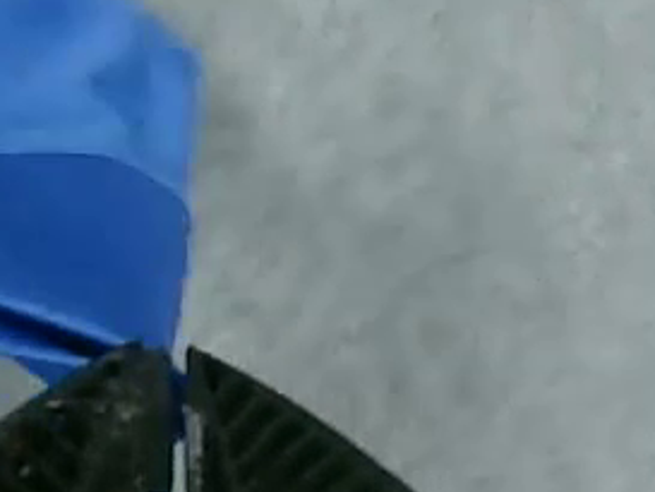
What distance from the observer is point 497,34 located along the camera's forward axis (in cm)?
40.6

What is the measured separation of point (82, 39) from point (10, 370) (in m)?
0.099

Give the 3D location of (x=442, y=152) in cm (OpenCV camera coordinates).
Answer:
(4.1, -3.4, 39.7)

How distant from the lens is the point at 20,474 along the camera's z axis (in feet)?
0.351

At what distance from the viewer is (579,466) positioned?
45.1cm

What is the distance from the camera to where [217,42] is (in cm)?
34.1

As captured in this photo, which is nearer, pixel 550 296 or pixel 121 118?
pixel 121 118

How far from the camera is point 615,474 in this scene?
1.520ft

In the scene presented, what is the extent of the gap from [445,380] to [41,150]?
19.0cm

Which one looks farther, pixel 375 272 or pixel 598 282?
pixel 598 282

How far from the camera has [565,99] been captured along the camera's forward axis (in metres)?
0.428

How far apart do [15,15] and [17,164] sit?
4.0 cm

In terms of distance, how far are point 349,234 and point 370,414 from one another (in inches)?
2.59

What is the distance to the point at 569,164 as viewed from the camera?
43.2 cm

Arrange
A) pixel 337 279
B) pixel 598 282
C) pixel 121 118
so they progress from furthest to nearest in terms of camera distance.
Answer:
pixel 598 282 → pixel 337 279 → pixel 121 118

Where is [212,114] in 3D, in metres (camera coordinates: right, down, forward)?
(-0.036, -0.042, 0.342)

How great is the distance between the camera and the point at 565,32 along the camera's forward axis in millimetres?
424

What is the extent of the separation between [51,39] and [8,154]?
0.035 meters

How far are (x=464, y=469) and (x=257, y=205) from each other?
13.8cm

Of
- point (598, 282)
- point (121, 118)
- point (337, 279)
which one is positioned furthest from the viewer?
point (598, 282)

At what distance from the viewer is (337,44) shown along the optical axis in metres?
0.366

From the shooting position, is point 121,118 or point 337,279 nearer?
point 121,118

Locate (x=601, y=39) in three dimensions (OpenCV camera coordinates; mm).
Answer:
(107, -81, 435)
